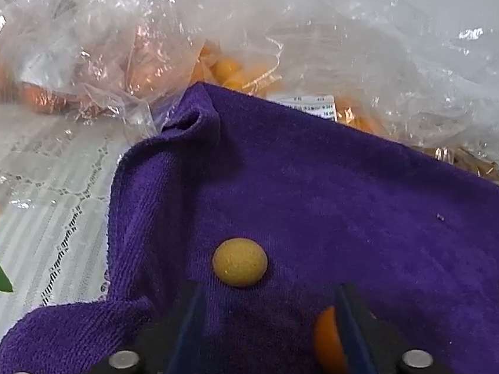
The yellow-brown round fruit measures 1.0 in across.
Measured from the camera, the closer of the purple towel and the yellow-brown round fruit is the yellow-brown round fruit.
